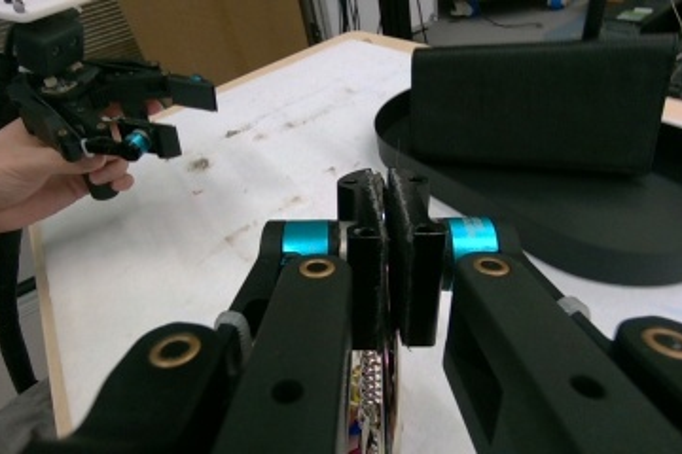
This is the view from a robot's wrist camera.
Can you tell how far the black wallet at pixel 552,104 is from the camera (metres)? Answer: The z-distance from the camera to the black wallet at pixel 552,104 is 0.313 m.
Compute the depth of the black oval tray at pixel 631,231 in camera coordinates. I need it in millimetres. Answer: Seen from the camera, the black oval tray at pixel 631,231 lies at a depth of 273 mm.
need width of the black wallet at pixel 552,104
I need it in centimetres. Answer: The black wallet at pixel 552,104 is approximately 9.4 cm in width.
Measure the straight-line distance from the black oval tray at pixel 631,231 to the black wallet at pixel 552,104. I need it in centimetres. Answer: A straight line from the black oval tray at pixel 631,231 to the black wallet at pixel 552,104 would be 11.0 cm long.
